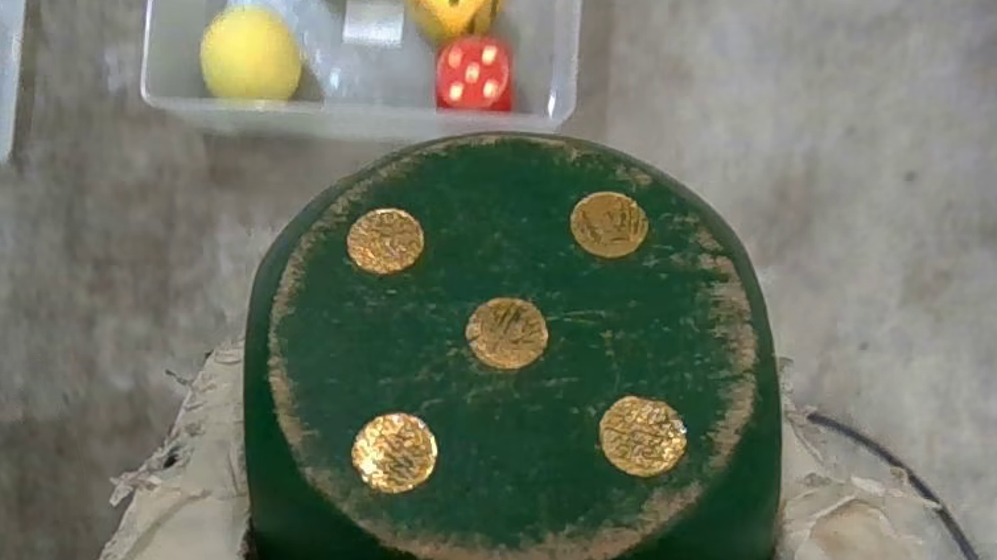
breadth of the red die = 0.05m.
